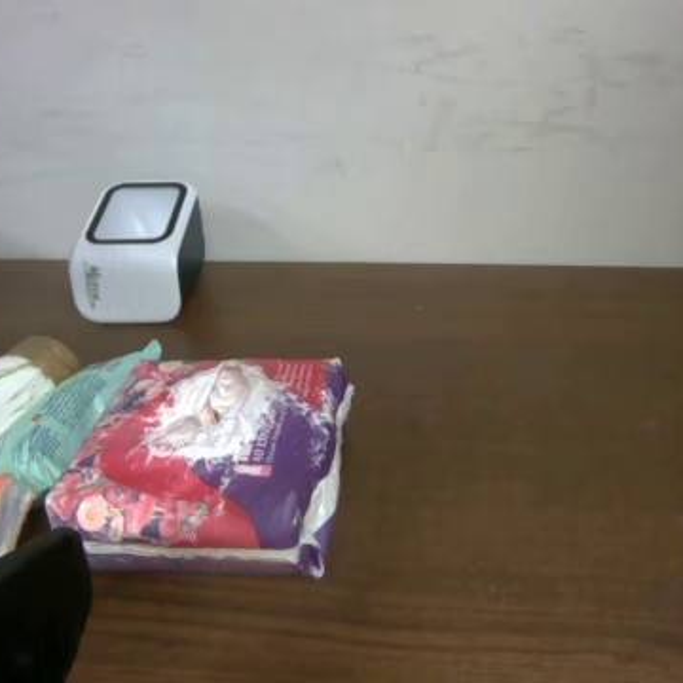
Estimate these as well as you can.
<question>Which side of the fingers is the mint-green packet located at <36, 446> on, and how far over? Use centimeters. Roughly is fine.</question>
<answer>Left: 18 centimeters</answer>
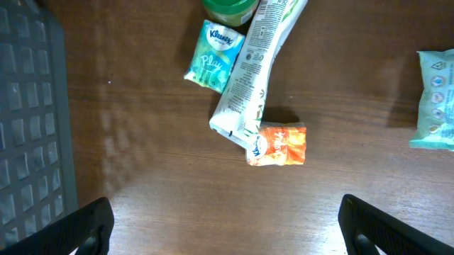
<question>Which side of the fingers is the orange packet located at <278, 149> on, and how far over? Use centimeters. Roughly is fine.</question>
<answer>Right: 6 centimeters</answer>
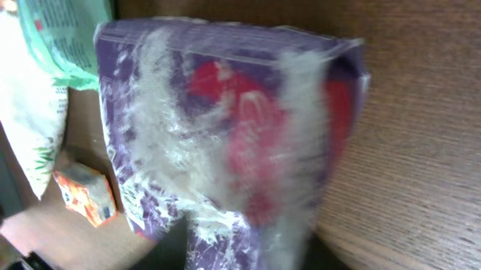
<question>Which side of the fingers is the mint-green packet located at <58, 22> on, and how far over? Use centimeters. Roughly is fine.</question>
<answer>Left: 11 centimeters</answer>
